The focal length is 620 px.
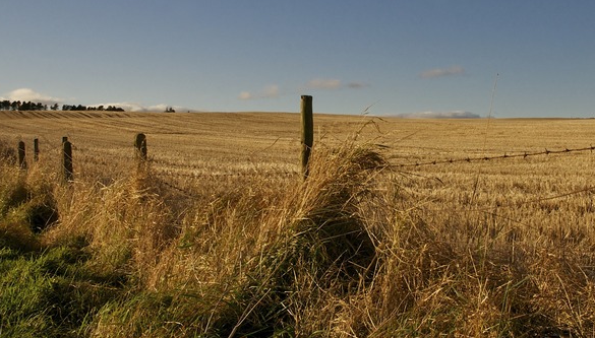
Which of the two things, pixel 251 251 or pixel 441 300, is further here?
pixel 251 251

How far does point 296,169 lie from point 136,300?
12435 millimetres

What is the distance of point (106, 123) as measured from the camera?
6675 cm

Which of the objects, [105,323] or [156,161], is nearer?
[105,323]

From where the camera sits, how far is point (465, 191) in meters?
12.1

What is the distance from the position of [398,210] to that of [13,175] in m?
7.70

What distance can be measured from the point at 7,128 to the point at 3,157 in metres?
48.8

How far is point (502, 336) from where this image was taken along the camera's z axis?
3226 millimetres

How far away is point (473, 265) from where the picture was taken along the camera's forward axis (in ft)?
12.6

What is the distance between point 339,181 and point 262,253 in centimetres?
86

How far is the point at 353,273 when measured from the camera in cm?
456

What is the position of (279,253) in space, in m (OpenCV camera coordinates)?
(-0.13, 0.64, 4.65)

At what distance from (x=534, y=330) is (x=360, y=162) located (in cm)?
220

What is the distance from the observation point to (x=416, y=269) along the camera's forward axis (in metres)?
4.06

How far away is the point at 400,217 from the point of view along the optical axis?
4443 millimetres

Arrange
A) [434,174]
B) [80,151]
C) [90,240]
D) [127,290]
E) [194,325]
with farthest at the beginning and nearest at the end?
1. [80,151]
2. [434,174]
3. [90,240]
4. [127,290]
5. [194,325]

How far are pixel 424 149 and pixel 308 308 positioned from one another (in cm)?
2474

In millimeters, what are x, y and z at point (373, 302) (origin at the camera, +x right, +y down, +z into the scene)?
(509, 894, 4032)

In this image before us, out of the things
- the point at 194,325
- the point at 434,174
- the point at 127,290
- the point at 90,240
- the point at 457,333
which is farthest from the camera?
the point at 434,174

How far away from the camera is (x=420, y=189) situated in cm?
1254

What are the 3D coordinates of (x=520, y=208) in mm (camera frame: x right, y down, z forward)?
(3583, 634, 9615)

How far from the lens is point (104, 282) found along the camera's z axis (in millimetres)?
5861

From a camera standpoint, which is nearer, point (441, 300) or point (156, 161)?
point (441, 300)
